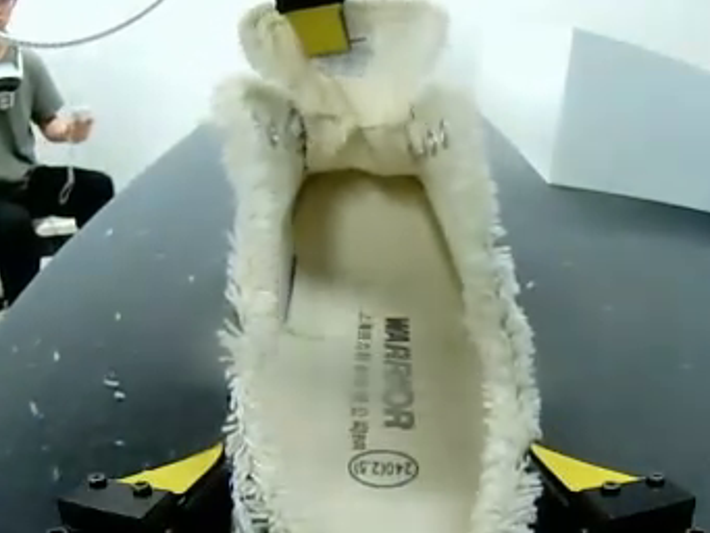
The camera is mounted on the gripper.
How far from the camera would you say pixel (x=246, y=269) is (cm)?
Approx. 10.7 centimetres.
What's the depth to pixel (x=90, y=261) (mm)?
Approx. 232 millimetres.
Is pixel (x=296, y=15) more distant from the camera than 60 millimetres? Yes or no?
Yes.
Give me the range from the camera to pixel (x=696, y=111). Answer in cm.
Approx. 29.7 centimetres.
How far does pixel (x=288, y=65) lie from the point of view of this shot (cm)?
Approx. 14.6 centimetres.
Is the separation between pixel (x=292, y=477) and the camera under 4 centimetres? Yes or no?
No.
